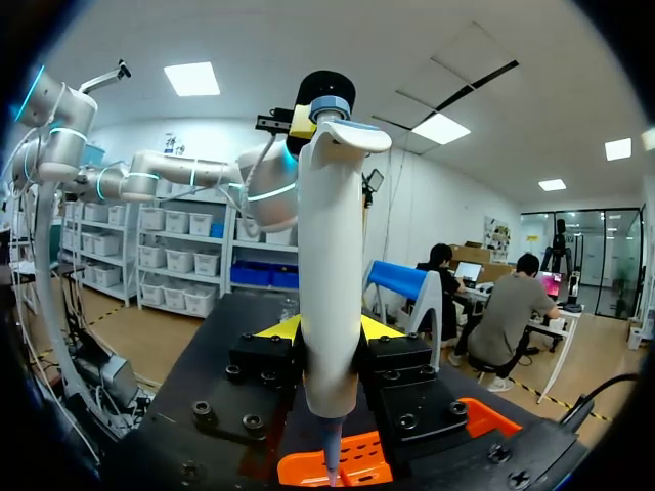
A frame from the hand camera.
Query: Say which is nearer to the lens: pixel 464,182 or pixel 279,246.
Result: pixel 279,246
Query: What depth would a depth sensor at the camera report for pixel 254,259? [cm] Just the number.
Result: 260
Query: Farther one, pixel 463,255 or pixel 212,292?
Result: pixel 463,255
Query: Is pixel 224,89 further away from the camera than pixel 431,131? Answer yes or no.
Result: no
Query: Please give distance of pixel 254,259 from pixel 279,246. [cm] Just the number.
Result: 63
